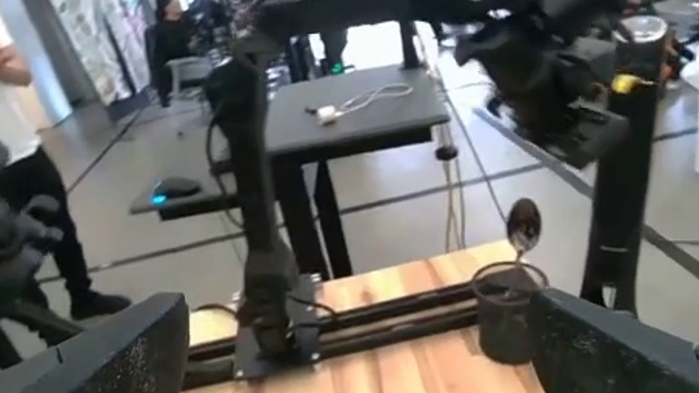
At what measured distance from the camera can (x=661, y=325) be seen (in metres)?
1.780

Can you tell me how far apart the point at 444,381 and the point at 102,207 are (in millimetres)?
3627

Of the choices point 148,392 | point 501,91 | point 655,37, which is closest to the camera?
point 148,392

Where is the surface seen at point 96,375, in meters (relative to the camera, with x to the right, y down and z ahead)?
(-0.035, 0.025, 0.066)

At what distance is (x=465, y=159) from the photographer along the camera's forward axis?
10.894 feet

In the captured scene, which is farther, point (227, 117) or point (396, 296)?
point (396, 296)

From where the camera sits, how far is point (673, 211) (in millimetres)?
2416

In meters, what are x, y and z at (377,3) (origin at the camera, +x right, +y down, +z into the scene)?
(0.026, -0.183, 0.485)

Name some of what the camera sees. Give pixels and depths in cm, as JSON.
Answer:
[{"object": "dark cup", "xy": [504, 313], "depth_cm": 63.5}, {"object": "metal spoon", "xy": [524, 225], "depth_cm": 63.8}]

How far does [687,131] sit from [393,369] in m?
3.219

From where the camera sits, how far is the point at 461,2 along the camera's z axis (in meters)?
0.477

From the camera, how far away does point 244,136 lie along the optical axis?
54.9cm

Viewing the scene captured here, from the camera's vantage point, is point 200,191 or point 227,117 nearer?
point 227,117

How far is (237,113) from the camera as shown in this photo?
532mm

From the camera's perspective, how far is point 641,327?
3.38 inches

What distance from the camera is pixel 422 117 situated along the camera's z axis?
1112mm

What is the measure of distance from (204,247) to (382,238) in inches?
40.83

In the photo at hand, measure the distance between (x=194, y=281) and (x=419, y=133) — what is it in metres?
1.804
